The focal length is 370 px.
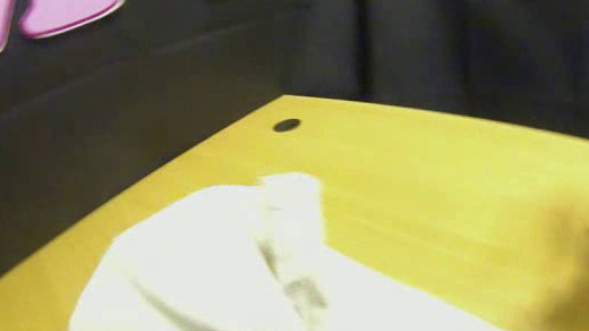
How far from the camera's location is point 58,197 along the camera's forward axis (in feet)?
1.386

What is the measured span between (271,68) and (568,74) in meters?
0.667

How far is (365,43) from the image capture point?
2.779ft

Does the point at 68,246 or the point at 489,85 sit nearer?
the point at 68,246

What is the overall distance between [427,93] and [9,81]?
2.834 ft

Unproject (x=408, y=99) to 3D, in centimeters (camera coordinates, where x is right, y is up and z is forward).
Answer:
(29.2, 19.9, 89.3)

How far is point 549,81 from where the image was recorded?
66.9 cm

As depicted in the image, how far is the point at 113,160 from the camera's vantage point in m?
0.482

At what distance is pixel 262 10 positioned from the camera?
0.615 m

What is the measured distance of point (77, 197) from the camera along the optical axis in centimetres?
44.7

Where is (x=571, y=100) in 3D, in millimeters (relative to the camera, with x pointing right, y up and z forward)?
(650, 195, 663)

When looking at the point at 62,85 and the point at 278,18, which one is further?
the point at 278,18

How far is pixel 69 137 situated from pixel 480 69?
0.833 meters

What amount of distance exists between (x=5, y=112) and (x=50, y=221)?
0.182 metres

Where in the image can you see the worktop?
(460, 181)

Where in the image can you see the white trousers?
(256,283)

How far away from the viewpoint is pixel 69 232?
442 mm

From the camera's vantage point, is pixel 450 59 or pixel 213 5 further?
pixel 450 59

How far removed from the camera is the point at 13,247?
0.371 metres
